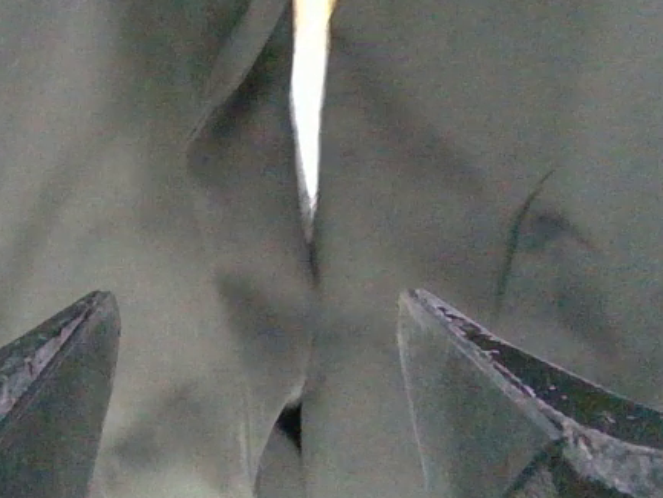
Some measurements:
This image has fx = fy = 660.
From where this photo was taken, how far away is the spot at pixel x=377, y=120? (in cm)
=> about 18 cm
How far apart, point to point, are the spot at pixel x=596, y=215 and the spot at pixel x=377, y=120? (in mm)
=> about 69 mm
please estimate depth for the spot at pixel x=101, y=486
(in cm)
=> about 26 cm
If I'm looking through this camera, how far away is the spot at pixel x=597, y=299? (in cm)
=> about 21 cm
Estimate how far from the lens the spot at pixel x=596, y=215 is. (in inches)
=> about 8 in
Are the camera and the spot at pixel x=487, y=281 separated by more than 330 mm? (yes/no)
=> no
